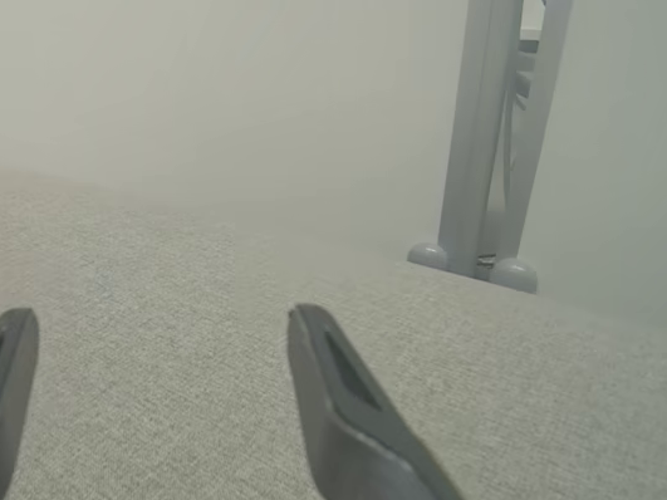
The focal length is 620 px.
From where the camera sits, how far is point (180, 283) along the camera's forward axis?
31.5cm

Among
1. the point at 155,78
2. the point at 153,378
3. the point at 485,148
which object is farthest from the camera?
the point at 155,78

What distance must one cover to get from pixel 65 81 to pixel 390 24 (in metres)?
0.490

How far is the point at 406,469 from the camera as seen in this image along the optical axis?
0.082 meters

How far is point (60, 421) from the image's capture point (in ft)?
0.699

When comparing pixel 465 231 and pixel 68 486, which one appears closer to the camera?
pixel 68 486

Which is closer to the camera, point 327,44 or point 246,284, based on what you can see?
point 246,284

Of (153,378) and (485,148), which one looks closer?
(153,378)

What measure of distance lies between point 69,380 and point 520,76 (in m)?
0.460

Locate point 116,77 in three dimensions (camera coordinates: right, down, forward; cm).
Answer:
(-27.9, -22.8, 77.5)

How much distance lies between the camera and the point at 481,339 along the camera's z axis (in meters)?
0.296

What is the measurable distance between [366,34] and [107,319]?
419mm

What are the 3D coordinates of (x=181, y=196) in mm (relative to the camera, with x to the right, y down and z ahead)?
(-196, -69, 803)

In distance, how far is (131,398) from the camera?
227 millimetres

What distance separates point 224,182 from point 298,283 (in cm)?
45.4

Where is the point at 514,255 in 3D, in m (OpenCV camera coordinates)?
(0.158, 0.004, 0.635)

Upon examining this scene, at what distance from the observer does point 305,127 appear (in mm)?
671

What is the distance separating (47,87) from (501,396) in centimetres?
81.6

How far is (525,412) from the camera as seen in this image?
9.86 inches

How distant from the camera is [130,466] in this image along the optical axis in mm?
198

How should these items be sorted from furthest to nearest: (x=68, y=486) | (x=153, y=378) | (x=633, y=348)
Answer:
(x=633, y=348) → (x=153, y=378) → (x=68, y=486)

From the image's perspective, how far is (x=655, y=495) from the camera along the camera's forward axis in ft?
0.725

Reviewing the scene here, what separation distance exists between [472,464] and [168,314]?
0.138 metres
